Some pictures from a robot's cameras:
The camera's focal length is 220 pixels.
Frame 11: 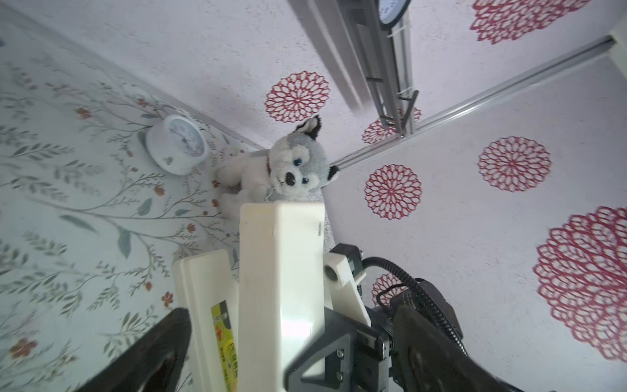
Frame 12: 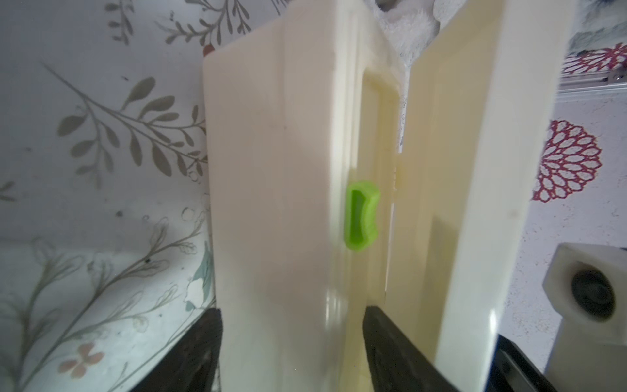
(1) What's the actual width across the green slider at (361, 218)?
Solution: 1.2 cm
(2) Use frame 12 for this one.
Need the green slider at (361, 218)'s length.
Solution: 2.5 cm
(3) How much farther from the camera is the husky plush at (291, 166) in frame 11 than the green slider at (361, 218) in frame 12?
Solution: 30.1 cm
